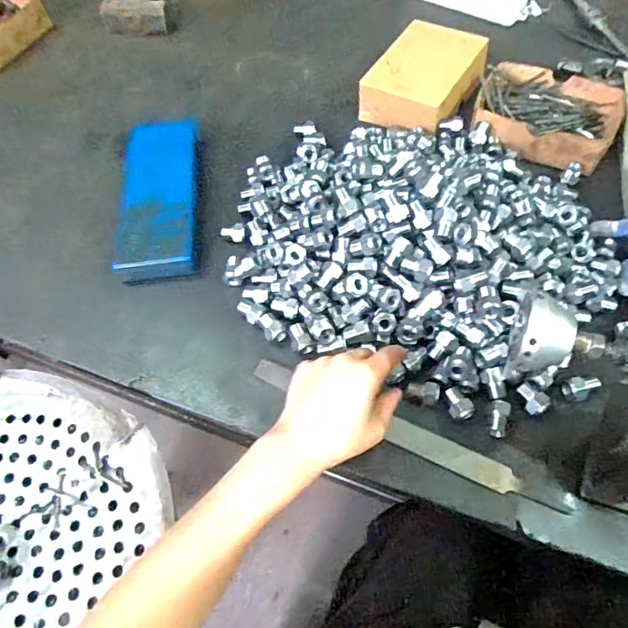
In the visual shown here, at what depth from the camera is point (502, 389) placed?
1.519 feet

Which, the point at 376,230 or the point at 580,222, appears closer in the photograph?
the point at 376,230

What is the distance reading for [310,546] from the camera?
1.00m

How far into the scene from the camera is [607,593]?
46.2cm

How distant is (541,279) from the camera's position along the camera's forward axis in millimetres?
511

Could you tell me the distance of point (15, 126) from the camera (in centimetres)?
75.0

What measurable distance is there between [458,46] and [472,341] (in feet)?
1.50

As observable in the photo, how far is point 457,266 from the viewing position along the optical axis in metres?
0.50

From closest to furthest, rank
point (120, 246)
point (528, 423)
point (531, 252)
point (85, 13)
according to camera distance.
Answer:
point (528, 423)
point (531, 252)
point (120, 246)
point (85, 13)

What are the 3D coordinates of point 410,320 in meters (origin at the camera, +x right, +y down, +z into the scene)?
(0.093, 0.006, 0.480)

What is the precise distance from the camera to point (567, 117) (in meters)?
0.65

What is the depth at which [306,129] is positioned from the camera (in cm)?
68.0

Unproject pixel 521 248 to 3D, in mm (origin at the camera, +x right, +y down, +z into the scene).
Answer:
(209, -66, 499)

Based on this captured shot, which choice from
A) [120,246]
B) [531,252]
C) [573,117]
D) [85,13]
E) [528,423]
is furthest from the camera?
[85,13]

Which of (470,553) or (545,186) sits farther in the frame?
(545,186)

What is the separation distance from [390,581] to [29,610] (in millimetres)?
348

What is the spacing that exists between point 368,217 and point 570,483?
30.5cm

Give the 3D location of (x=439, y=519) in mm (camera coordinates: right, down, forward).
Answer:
(141, 230, 555)

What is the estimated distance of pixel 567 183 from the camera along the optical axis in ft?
1.99

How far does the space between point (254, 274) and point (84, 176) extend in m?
0.30

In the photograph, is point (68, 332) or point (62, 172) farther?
point (62, 172)

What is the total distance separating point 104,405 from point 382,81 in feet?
1.74

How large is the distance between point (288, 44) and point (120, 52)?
28.3cm
